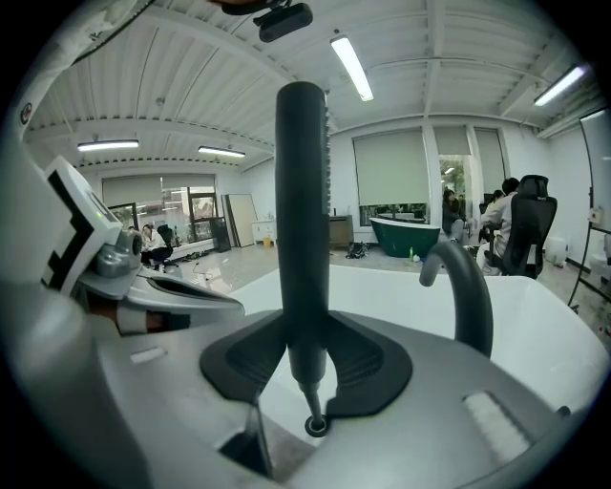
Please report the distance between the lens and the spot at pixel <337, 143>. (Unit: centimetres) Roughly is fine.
285 cm
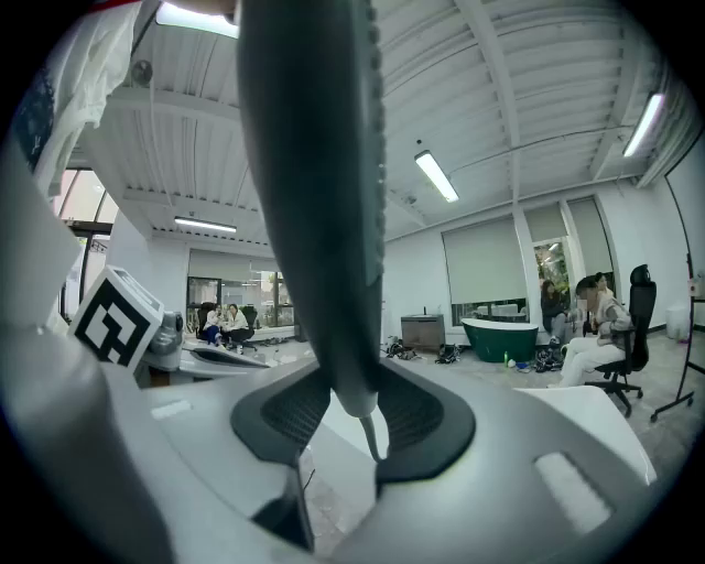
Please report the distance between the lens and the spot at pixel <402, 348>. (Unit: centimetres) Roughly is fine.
291 cm
